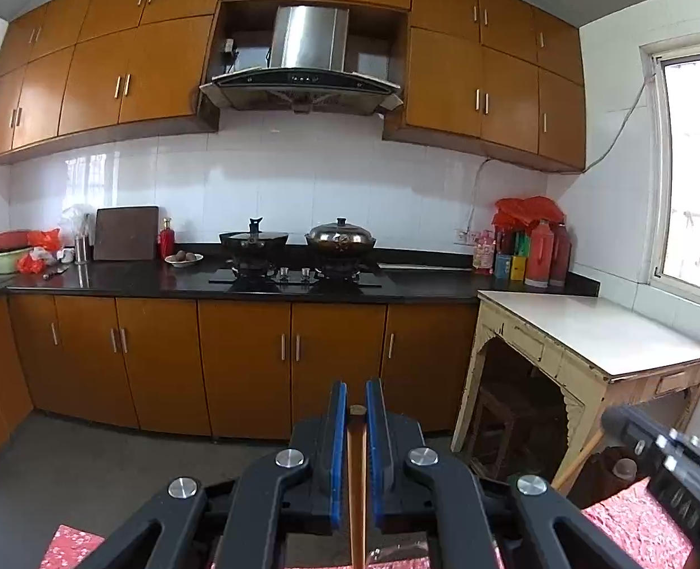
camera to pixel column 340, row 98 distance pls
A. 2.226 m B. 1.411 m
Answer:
B
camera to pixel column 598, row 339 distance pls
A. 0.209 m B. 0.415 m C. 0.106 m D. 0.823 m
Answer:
D
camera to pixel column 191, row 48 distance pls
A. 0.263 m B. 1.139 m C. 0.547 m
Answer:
B
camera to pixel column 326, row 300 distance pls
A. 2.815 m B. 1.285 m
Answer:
B
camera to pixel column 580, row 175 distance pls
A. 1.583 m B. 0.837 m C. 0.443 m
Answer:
A
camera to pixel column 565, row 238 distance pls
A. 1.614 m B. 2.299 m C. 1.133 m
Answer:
A
